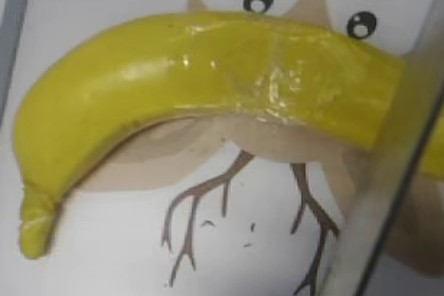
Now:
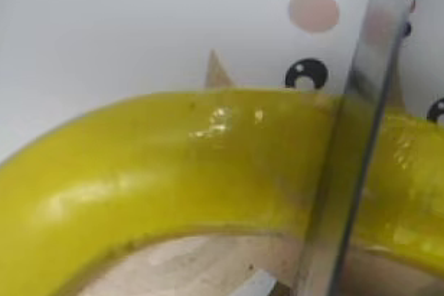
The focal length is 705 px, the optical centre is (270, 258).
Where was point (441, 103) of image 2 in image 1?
[356, 16]
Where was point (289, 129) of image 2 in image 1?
[232, 33]
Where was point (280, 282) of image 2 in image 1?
[243, 150]
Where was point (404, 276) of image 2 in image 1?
[331, 143]
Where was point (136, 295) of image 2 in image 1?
[144, 160]
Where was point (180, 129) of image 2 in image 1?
[161, 35]
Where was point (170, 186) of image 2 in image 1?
[156, 73]
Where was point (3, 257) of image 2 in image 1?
[53, 124]
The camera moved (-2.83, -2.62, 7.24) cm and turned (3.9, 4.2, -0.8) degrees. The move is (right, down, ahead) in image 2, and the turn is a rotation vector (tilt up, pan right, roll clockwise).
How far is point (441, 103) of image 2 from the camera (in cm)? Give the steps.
In image 1: (356, 16)
Lens distortion: small
Corrected for the turn = (356, 16) rotated by (-3.9, -4.2, 0.8) degrees = (306, 71)
Shift in x = 306 − 441 = -135 px
Pixels from centre = 306 − 270 = 36 px
Depth = (focal length × move right − pixels from centre × move ahead) / shift = (705 × (-2.83) − 36 × 7.24) / (-135) = (-1995.15 − 260.64) / (-135) = -2255.79 / (-135) = 16.7 cm
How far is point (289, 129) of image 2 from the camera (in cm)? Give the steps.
In image 1: (232, 33)
Lens distortion: small
Corrected for the turn = (232, 33) rotated by (-3.9, -4.2, 0.8) degrees = (184, 83)
Shift in x = 184 − 289 = -105 px
Pixels from centre = 184 − 270 = -86 px
Depth = (focal length × move right − pixels from centre × move ahead) / shift = (705 × (-2.83) − (-86) × 7.24) / (-105) = (-1995.15 − (-622.64)) / (-105) = -1372.51 / (-105) = 13.1 cm
